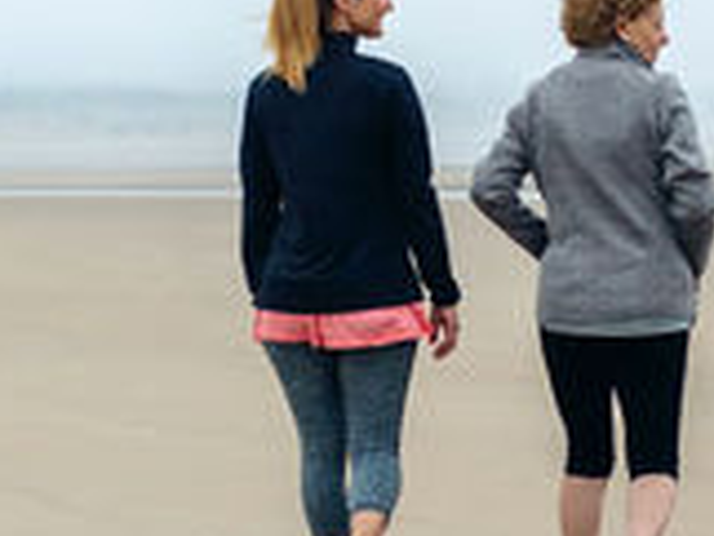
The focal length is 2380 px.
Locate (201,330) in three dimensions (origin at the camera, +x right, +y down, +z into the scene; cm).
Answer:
(-85, 33, 1286)

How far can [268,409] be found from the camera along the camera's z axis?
9524 mm

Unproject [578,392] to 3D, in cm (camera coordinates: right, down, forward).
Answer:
(43, 25, 491)

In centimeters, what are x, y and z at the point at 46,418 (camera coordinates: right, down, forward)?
(-118, 57, 899)

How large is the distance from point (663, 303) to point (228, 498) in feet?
8.82

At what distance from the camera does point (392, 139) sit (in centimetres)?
476

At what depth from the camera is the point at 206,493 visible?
23.9ft

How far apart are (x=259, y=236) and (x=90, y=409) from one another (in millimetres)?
4372

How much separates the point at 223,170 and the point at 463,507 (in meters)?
44.1

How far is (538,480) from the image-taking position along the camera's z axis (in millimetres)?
7726

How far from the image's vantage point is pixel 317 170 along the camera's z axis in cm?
480

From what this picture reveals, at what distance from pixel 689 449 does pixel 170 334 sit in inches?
181

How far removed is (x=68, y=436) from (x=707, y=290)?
7615 millimetres

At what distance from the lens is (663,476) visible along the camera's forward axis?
4907mm

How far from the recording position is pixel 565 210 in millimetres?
4852

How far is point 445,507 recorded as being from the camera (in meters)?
7.11

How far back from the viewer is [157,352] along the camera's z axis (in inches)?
460
